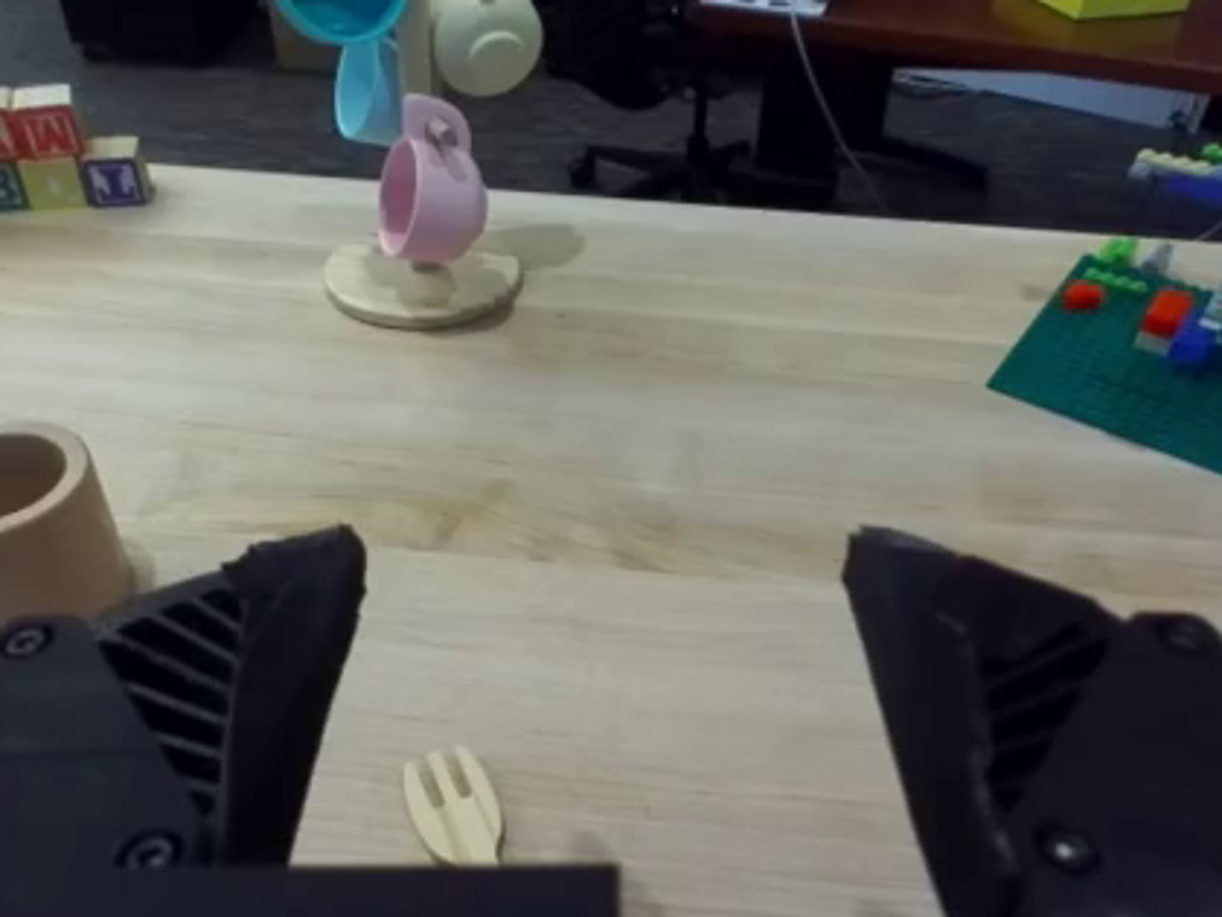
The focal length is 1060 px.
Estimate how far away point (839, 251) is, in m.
0.598
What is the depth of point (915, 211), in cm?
248.5
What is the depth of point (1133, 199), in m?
2.571
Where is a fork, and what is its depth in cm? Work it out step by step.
Pixel: (455, 810)
Endpoints: (415, 824), (495, 797)
Apparent size = sqrt((495 - 415)^2 + (824 - 797)^2) = 84 px
Real size: about 2.5 cm
Depth = focal length * real size / apparent size = 1060 * 2.5 / 84 = 31.5 cm
